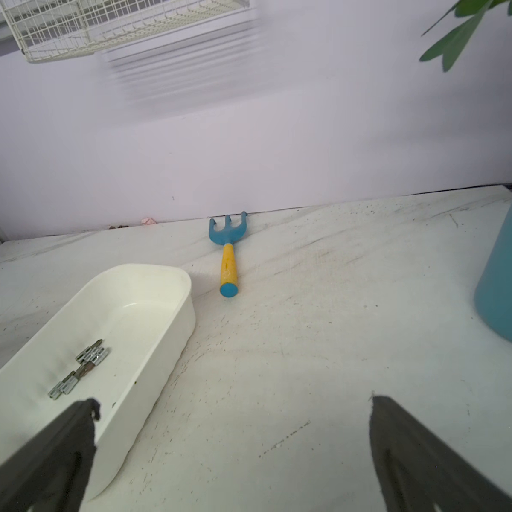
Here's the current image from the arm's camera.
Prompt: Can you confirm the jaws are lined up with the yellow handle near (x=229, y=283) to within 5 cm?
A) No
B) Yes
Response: A

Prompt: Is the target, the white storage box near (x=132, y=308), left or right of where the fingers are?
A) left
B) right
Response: A

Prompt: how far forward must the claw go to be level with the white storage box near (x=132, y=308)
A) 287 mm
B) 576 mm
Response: A

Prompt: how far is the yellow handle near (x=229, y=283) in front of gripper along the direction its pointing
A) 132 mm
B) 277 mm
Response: B

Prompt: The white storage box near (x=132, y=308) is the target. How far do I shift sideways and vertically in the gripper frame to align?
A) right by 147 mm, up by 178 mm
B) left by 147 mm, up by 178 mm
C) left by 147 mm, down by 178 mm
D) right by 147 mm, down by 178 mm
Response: C

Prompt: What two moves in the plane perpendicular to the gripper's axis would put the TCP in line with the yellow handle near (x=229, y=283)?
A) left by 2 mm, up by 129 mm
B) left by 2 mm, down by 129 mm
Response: B

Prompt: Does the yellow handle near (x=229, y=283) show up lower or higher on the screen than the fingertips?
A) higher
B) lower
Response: A

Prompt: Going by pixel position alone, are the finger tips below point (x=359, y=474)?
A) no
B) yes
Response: A

